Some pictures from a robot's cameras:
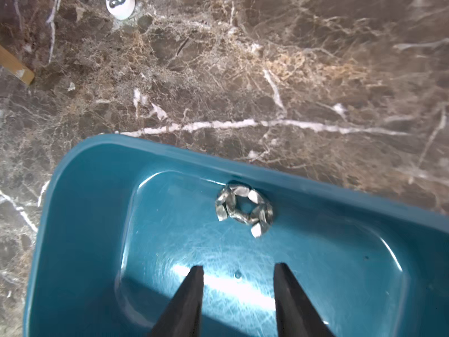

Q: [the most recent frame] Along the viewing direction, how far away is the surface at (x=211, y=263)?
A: 0.159m
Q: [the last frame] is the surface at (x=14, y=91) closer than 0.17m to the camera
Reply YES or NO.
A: NO
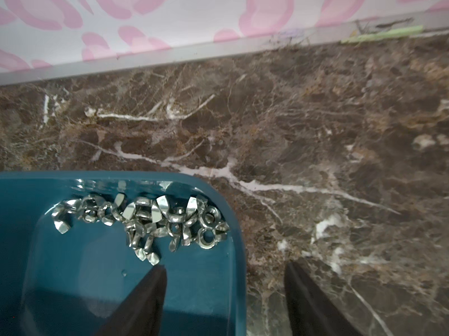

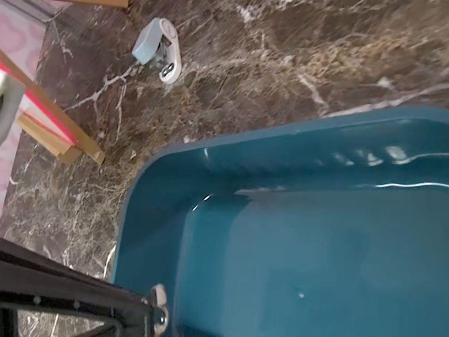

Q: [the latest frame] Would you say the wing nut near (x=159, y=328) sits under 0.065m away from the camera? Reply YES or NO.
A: NO
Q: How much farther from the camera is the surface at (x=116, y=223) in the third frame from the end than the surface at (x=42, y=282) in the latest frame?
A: 0.033m
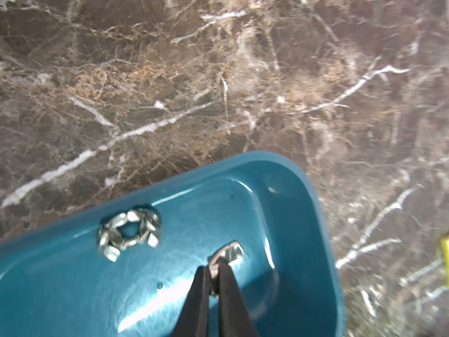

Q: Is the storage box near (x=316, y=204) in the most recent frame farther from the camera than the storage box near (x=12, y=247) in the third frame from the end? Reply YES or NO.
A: NO
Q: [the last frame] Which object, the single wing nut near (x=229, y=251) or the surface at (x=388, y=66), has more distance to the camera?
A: the surface at (x=388, y=66)
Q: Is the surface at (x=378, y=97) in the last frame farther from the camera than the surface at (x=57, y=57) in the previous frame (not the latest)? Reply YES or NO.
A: NO
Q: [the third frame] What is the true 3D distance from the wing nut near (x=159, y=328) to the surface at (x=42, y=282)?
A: 0.054m
